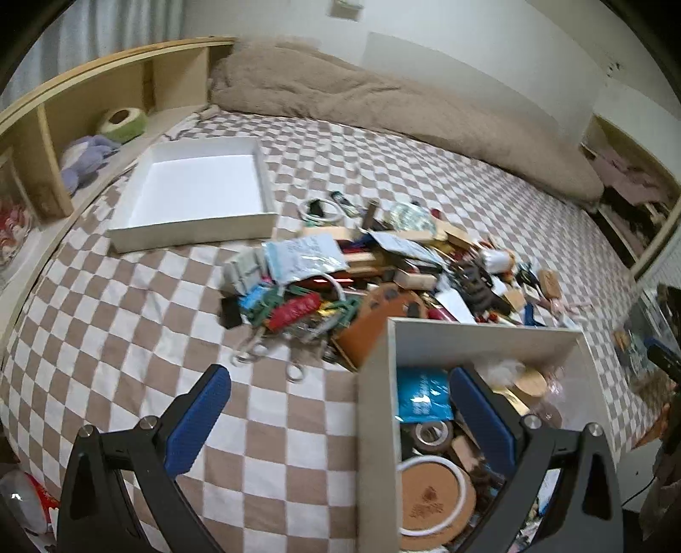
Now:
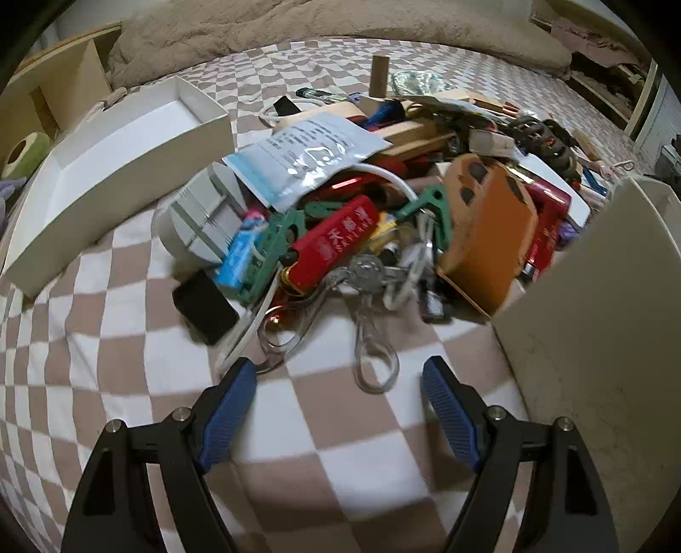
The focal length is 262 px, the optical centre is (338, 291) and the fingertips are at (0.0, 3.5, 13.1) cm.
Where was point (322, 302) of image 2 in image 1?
[279, 338]
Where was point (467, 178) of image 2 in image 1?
[380, 297]
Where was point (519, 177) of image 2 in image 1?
[428, 303]
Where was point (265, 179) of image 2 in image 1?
[278, 265]
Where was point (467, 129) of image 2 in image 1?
[398, 268]
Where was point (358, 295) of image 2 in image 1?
[292, 338]
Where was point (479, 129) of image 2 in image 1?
[402, 270]
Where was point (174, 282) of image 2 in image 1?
[220, 295]
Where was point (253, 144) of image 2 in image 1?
[283, 236]
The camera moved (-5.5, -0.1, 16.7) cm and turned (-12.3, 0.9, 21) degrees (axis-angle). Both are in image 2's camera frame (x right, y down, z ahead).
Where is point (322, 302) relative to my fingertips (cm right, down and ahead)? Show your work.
Same point in image 1: (279, 338)
Lens distortion: too large to triangulate
Depth ≈ 13.8 cm
Right of the camera = (x − centre x) × depth ÷ focal length = (322 − 338) × 13.8 ÷ 262 = -0.8 cm
Down from the camera = (y − centre y) × depth ÷ focal length = (302 − 291) × 13.8 ÷ 262 = 0.6 cm
Offset = (right, down, depth) − fingertips = (-0.8, 0.6, 13.8) − (0.0, 3.5, 13.1) = (-0.8, -2.9, 0.7) cm
Would the fingertips close on that exact spot? no
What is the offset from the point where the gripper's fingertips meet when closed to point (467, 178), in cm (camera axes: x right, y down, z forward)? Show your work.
Same point in image 1: (380, 297)
Lens distortion: too large to triangulate
Depth ≈ 15.4 cm
Right of the camera ≈ 9.0 cm
Down from the camera ≈ -7.9 cm
Offset = (right, down, depth) − fingertips = (9.0, -7.9, 15.4) − (0.0, 3.5, 13.1) = (9.0, -11.4, 2.3) cm
Would the fingertips close on that exact spot? no
